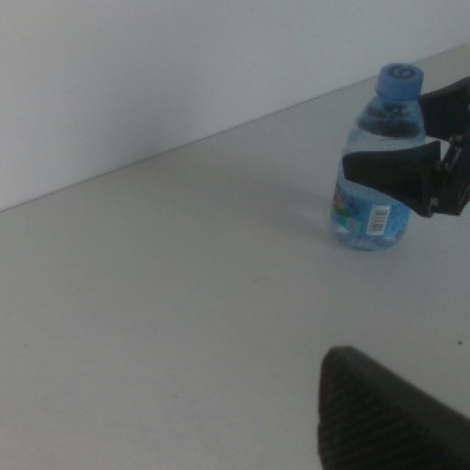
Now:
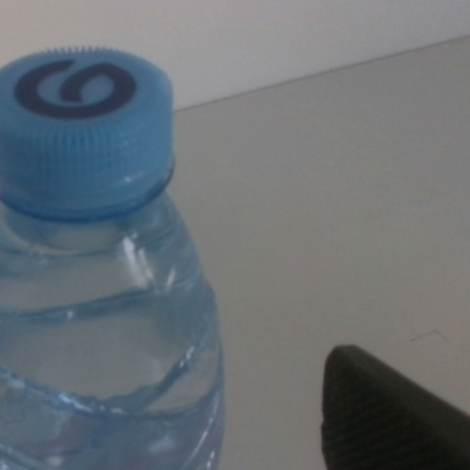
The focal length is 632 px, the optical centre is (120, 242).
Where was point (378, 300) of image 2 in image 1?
[255, 267]
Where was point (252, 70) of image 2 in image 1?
[202, 130]
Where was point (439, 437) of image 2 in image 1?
on the gripper
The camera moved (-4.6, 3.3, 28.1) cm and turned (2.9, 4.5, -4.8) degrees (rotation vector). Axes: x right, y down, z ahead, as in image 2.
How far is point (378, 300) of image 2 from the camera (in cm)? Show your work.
Same point in image 1: (255, 267)
Lens distortion: small
With the camera's turn undone = (255, 267) rotated by (-2.9, -4.5, 4.8) degrees = (200, 308)
Disparity in x = 200 - 378 = -178 px
Pixels from centre = 200 - 120 = 80 px
Depth = (focal length * move right - pixels from centre * move ahead) / disparity = (632 * (-4.6) - 80 * 28.1) / (-178) = (-2907.2 - 2248) / (-178) = -5155.2 / (-178) = 29.0 cm
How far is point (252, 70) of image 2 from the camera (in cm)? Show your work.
Same point in image 1: (202, 130)
Lens distortion: small
With the camera's turn undone = (202, 130) rotated by (-2.9, -4.5, 4.8) degrees = (159, 168)
Disparity in y = 168 - 70 = 98 px
Pixels from centre = 168 - 242 = -74 px
Depth = (focal length * move down - pixels from centre * move ahead) / disparity = (632 * 3.3 - (-74) * 28.1) / 98 = (2085.6 - (-2079.4)) / 98 = 4165 / 98 = 42.5 cm
